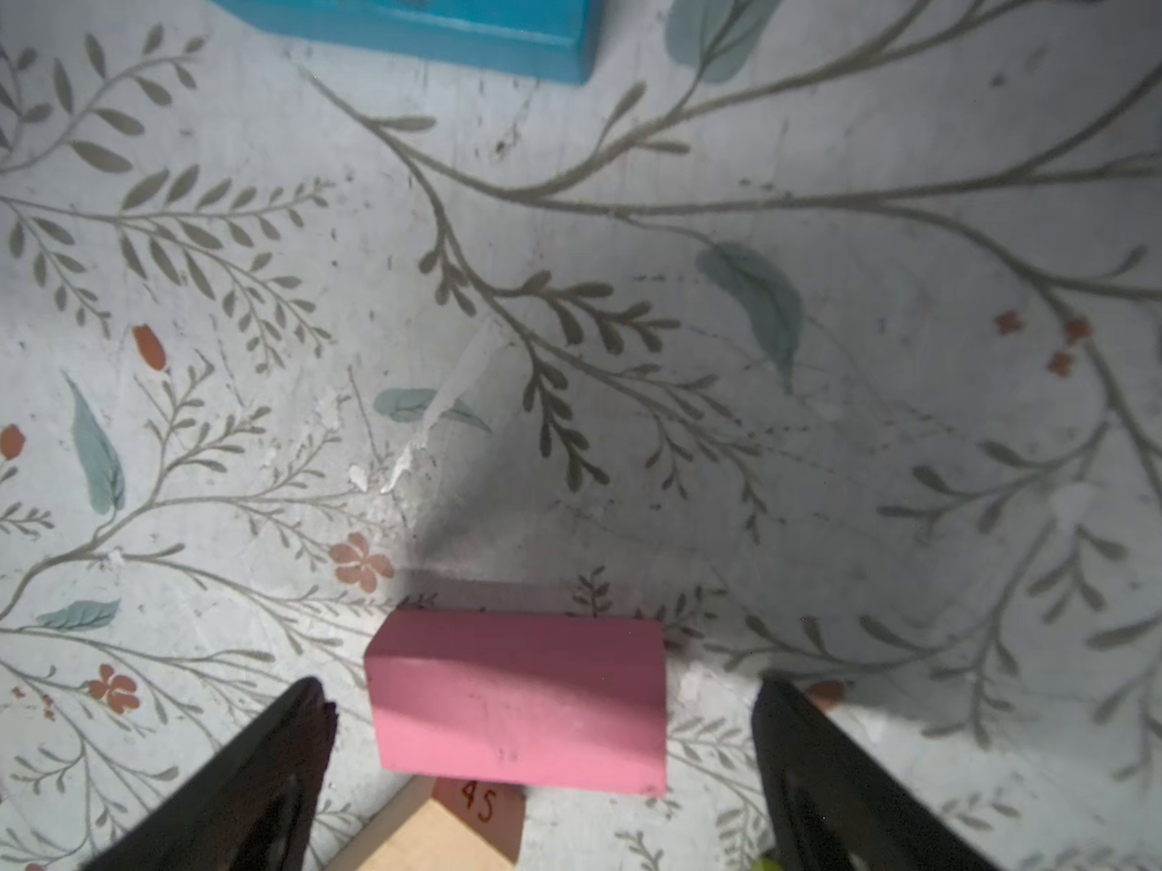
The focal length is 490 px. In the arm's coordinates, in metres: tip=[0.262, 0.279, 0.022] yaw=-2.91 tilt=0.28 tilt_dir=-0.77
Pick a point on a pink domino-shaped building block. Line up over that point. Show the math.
Pink domino-shaped building block: pixel (502, 697)
Where the gripper would land: (550, 705)
Offset right in the image ≈ -0.009 m
Offset up in the image ≈ 0.003 m
Image right, in the arm's axes = (cos(yaw), sin(yaw)) = (cos(-2.91), sin(-2.91)) = (-0.973, -0.230)
Image up, in the arm's axes = (-sin(yaw), cos(yaw)) = (0.230, -0.973)
Move = offset right × image right + offset up × image up = -0.009 × (-0.973, -0.230) + 0.003 × (0.230, -0.973) = (0.009, -0.001) m
Goal = tip + move = (0.262, 0.279) + (0.009, -0.001) = (0.271, 0.278) m
Length of the move = √(0.009² + (-0.001)²) = 0.009 m
Lined up to begin with (within 0.02 m)? 0.009 < 0.02, so yes
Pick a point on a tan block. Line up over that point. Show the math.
Tan block: pixel (449, 824)
Where the gripper would land: (550, 705)
Offset right in the image ≈ -0.022 m
Offset up in the image ≈ -0.034 m
Image right, in the arm's axes = (cos(yaw), sin(yaw)) = (cos(-2.91), sin(-2.91)) = (-0.973, -0.230)
Image up, in the arm's axes = (-sin(yaw), cos(yaw)) = (0.230, -0.973)
Move = offset right × image right + offset up × image up = -0.022 × (-0.973, -0.230) + (-0.034) × (0.230, -0.973) = (0.014, 0.038) m
Goal = tip + move = (0.262, 0.279) + (0.014, 0.038) = (0.276, 0.317) m
Length of the move = √(0.014² + 0.038²) = 0.040 m
Lined up to begin with (within 0.02 m)? 0.040 ≥ 0.02, so no
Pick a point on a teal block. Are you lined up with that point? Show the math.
Teal block: pixel (526, 38)
Where the gripper would land: (550, 705)
Offset right in the image ≈ -0.002 m
Offset up in the image ≈ 0.105 m
Image right, in the arm's axes = (cos(yaw), sin(yaw)) = (cos(-2.91), sin(-2.91)) = (-0.973, -0.230)
Image up, in the arm's axes = (-sin(yaw), cos(yaw)) = (0.230, -0.973)
Move = offset right × image right + offset up × image up = -0.002 × (-0.973, -0.230) + 0.105 × (0.230, -0.973) = (0.026, -0.102) m
Goal = tip + move = (0.262, 0.279) + (0.026, -0.102) = (0.288, 0.177) m
Length of the move = √(0.026² + (-0.102)²) = 0.105 m
Lined up (within 0.02 m)? 0.105 ≥ 0.02, so no
